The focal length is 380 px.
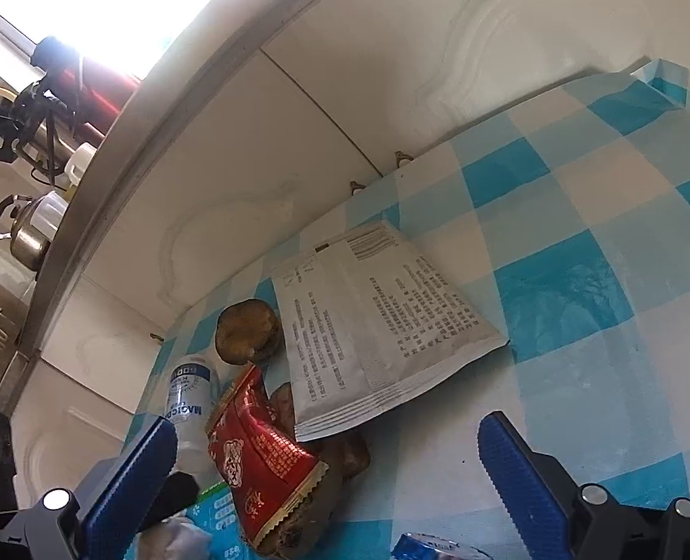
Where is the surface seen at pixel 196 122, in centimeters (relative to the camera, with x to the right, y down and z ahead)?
(-13.6, -14.9, 30.7)

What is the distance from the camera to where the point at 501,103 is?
0.918 ft

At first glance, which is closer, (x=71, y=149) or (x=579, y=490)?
(x=579, y=490)

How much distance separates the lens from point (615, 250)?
0.136 meters

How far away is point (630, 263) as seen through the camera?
0.126 meters

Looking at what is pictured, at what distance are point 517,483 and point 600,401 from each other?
53mm

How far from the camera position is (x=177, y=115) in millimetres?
296

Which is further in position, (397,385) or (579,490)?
(397,385)

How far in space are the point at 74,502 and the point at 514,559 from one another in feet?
0.419

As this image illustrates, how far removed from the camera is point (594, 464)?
3.62 inches

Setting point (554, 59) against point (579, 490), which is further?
point (554, 59)

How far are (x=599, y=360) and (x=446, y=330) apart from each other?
0.226 ft

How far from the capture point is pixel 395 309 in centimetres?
18.0

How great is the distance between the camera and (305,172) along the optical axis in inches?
13.57

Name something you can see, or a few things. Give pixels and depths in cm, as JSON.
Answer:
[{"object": "red sachet", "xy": [262, 458], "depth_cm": 13.9}, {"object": "kettle", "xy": [25, 228], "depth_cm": 67.5}]

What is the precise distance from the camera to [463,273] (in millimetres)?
193

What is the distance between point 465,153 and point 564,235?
0.432 ft

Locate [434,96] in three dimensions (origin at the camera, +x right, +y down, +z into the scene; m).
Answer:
(0.076, -0.157, 0.285)
